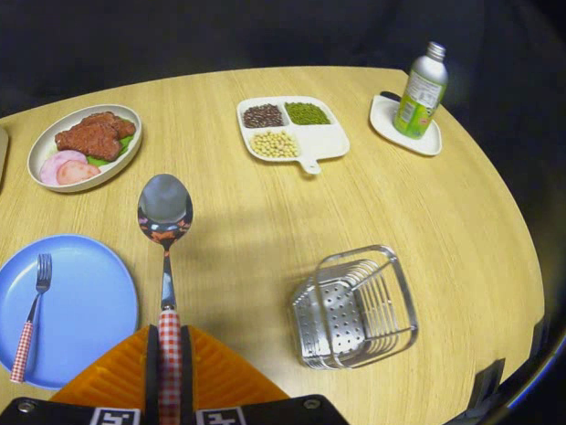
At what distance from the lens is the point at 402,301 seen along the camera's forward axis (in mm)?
316

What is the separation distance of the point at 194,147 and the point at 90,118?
208mm

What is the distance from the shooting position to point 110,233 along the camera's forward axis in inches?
12.66

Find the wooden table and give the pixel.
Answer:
(436, 233)

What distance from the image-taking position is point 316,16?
1.797 ft

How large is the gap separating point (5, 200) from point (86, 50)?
44.7 cm

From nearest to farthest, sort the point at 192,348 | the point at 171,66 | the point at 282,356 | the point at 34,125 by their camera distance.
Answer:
the point at 192,348 → the point at 282,356 → the point at 34,125 → the point at 171,66

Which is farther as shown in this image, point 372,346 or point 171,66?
point 171,66

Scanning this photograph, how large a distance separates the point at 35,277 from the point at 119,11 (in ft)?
2.00

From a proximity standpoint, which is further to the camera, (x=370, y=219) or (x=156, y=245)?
(x=370, y=219)

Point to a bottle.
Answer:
(421, 93)

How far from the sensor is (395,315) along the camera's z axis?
307 mm

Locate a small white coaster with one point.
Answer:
(425,145)

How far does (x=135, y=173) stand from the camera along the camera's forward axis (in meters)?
0.38

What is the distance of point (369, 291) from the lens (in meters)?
0.32

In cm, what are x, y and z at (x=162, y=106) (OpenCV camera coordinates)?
(-20.7, -22.5, 48.1)

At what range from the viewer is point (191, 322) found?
277 millimetres

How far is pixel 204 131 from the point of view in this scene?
0.45m

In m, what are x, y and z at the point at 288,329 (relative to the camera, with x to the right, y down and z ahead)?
(0.014, 0.135, 0.289)

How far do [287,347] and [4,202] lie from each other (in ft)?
1.56
